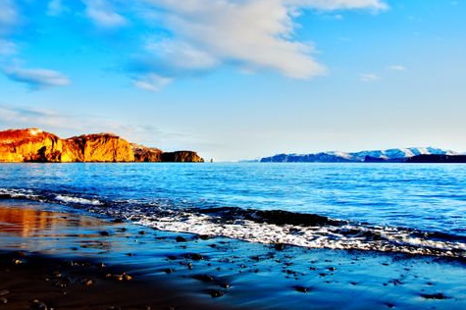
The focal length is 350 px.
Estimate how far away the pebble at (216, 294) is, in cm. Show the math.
Opposite edges: (207, 292), (223, 294)
Real size ≈ 30.5 cm
Size in pixels = √((223 - 207)² + (294 - 292)²) = 16 px
Depth = focal length × real size / size in pixels = 350 × 30.5 / 16 = 667.2 cm
